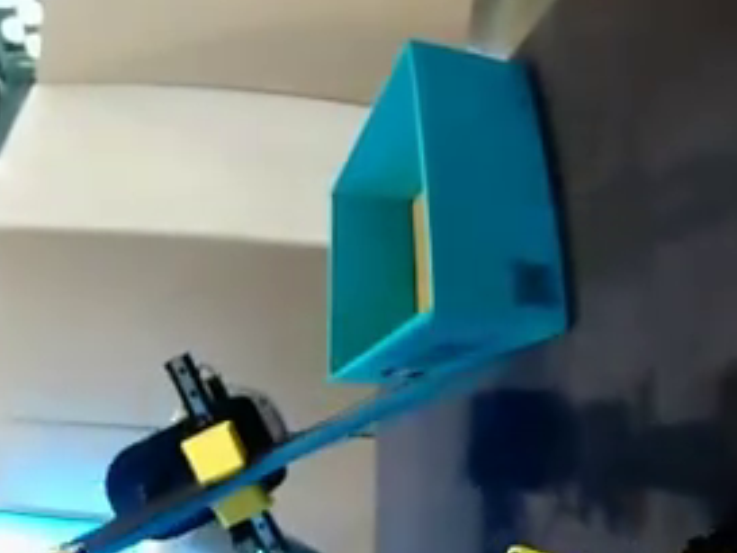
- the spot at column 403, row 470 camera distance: 0.9 meters
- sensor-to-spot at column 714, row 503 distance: 0.3 meters
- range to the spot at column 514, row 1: 2.1 meters
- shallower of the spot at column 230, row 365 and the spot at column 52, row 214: the spot at column 52, row 214
